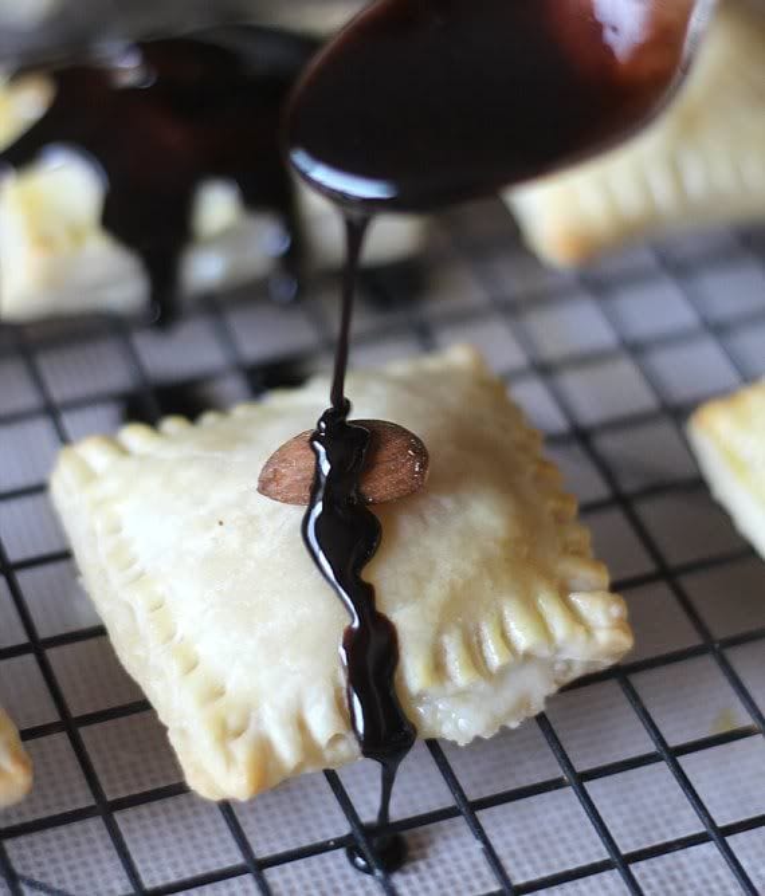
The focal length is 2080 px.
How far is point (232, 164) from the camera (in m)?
0.34
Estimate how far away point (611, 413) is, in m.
0.34
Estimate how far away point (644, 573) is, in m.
0.32
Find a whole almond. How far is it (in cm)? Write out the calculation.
Location: (377, 474)
Opposite edges: (258, 478), (428, 458)
Span in the image = sqrt((428 - 258)**2 + (478 - 458)**2) = 171 px
True span ~ 2.3 cm
Distance from the camera = focal length * true span / span in the image = 2080 * 2.3 / 171 = 28.0 cm
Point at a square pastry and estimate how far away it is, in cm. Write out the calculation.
Location: (282, 617)
Opposite edges: (85, 581), (604, 569)
Span in the image = sqrt((604 - 85)**2 + (581 - 569)**2) = 519 px
True span ~ 7.0 cm
Distance from the camera = focal length * true span / span in the image = 2080 * 7.0 / 519 = 28.1 cm
